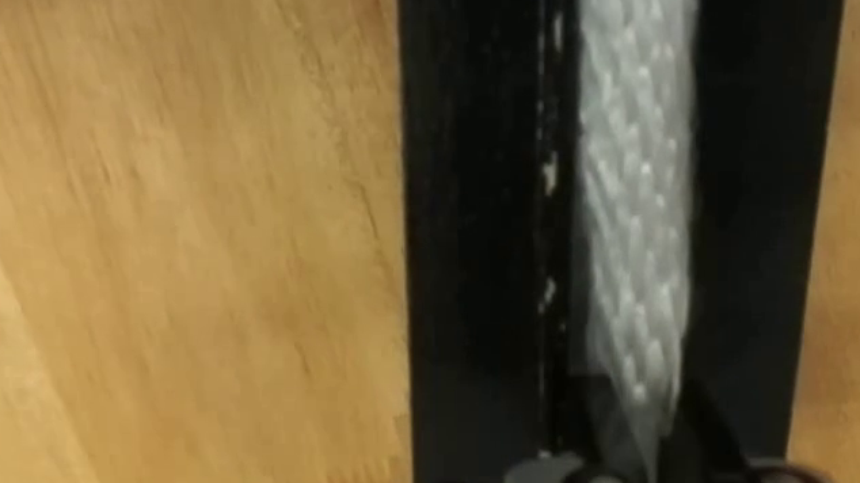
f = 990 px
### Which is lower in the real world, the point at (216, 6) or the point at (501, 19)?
The point at (216, 6)

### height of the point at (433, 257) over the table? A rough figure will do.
About 57 mm

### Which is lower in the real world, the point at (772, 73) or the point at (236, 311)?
The point at (236, 311)

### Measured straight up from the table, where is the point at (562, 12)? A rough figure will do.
About 59 mm

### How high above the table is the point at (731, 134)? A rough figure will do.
About 57 mm

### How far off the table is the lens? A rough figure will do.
About 215 mm

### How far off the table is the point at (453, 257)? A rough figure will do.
About 57 mm

